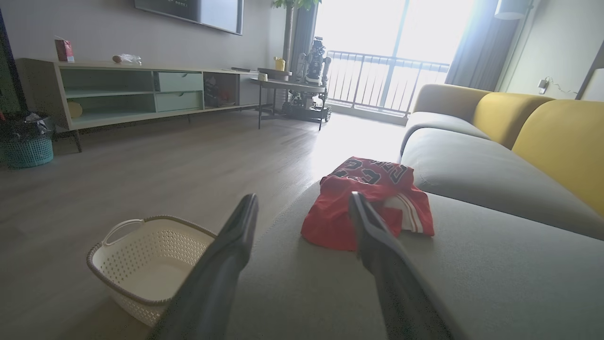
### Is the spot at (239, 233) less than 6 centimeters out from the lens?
nope

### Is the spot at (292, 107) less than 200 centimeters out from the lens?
nope

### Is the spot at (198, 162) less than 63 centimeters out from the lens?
nope

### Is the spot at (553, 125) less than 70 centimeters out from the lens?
nope

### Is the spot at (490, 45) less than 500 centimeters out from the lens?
yep

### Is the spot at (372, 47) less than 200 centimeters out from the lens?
nope

